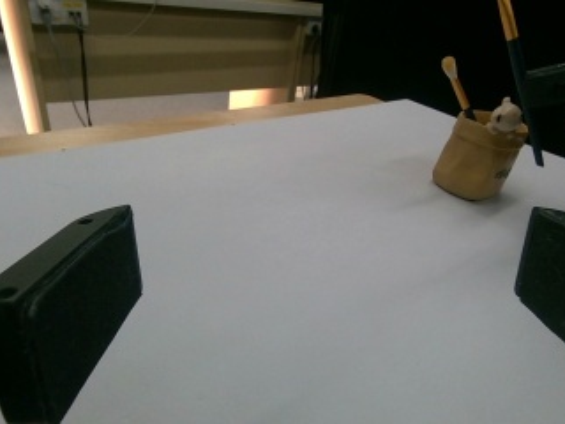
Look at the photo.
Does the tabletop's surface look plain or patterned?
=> The tabletop looks plain, with no pattern on it.
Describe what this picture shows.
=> A robot gripper's view of a pale tabletop with a small tan holder at the right containing a brush-like item and a little pale figure, while another thin stick hangs above it.
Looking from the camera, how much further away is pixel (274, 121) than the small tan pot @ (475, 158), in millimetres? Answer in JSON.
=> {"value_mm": 146}
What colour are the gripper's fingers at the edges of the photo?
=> Black or very dark
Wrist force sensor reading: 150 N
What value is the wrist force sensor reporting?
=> The wrist force sensor is reporting 150 N.
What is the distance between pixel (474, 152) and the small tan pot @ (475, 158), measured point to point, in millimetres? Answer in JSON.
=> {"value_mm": 6}
